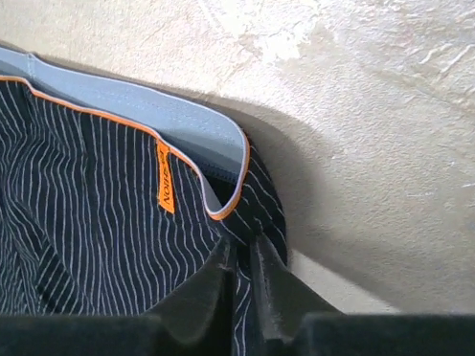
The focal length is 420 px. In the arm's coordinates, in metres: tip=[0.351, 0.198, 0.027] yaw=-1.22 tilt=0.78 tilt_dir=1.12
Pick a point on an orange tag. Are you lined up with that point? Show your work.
Orange tag: pixel (163, 150)
Where the gripper would land if it went straight down: (261, 231)
Offset right in the image ≈ -0.045 m
Offset up in the image ≈ 0.026 m
Image right, in the arm's axes = (cos(yaw), sin(yaw)) = (cos(-1.22), sin(-1.22)) = (0.344, -0.939)
Image up, in the arm's axes = (-sin(yaw), cos(yaw)) = (0.939, 0.344)
Move = offset right · image right + offset up · image up = -0.045 · (0.344, -0.939) + 0.026 · (0.939, 0.344) = (0.009, 0.051) m
Goal = tip + move = (0.351, 0.198) + (0.009, 0.051) = (0.360, 0.249) m
Distance to move = √(0.009² + 0.051²) = 0.052 m
Lined up (within 0.02 m)? 0.052 ≥ 0.02, so no
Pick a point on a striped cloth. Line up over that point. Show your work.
Striped cloth: pixel (69, 226)
Where the gripper would land if it went straight down: (261, 231)
Offset right in the image ≈ -0.125 m
Offset up in the image ≈ -0.029 m
Image right, in the arm's axes = (cos(yaw), sin(yaw)) = (cos(-1.22), sin(-1.22)) = (0.344, -0.939)
Image up, in the arm's axes = (-sin(yaw), cos(yaw)) = (0.939, 0.344)
Move = offset right · image right + offset up · image up = -0.125 · (0.344, -0.939) + (-0.029) · (0.939, 0.344) = (-0.070, 0.107) m
Goal = tip + move = (0.351, 0.198) + (-0.070, 0.107) = (0.281, 0.305) m
Distance to move = √((-0.070)² + 0.107²) = 0.128 m
Already lined up (within 0.02 m)? 0.128 ≥ 0.02, so no
